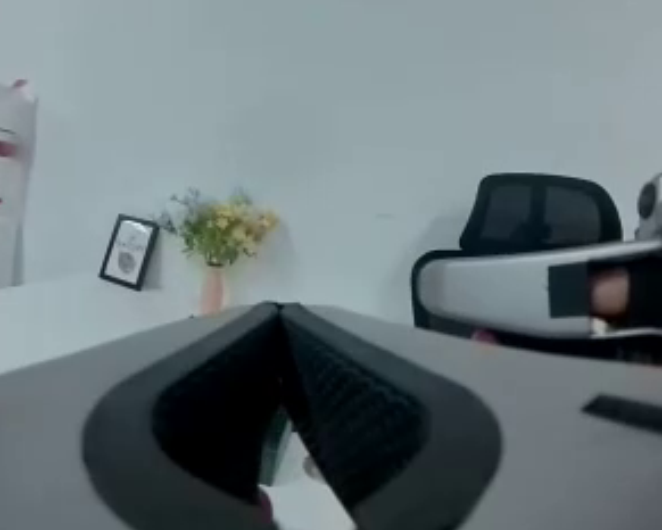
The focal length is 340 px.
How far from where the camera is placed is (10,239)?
97.3 cm

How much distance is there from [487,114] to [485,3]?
329 millimetres

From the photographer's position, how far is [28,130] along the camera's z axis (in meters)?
0.92

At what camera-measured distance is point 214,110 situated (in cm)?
86.5

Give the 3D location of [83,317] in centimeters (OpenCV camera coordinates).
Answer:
(-53.6, 15.4, 67.9)

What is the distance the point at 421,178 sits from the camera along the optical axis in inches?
33.83

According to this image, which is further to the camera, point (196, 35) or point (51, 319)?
point (196, 35)

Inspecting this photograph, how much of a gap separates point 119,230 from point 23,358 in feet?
1.83

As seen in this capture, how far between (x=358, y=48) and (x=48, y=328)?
1002 millimetres

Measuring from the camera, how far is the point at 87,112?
0.90m

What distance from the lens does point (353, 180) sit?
0.87m

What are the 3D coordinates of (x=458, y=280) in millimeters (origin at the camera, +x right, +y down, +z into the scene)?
(51, 8, 142)

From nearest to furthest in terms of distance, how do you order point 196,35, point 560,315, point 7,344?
point 560,315
point 7,344
point 196,35

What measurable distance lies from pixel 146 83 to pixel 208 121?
0.897 ft

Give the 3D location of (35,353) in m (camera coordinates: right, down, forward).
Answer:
(-0.494, 0.198, 0.497)

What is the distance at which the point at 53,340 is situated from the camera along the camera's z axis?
55.6 cm

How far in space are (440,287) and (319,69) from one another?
856 millimetres

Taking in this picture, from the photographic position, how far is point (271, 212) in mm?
874

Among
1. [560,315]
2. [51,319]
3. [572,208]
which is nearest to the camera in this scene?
[560,315]

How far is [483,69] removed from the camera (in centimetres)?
78.9

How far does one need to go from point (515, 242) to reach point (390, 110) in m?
0.44

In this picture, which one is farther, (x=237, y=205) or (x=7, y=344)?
(x=237, y=205)
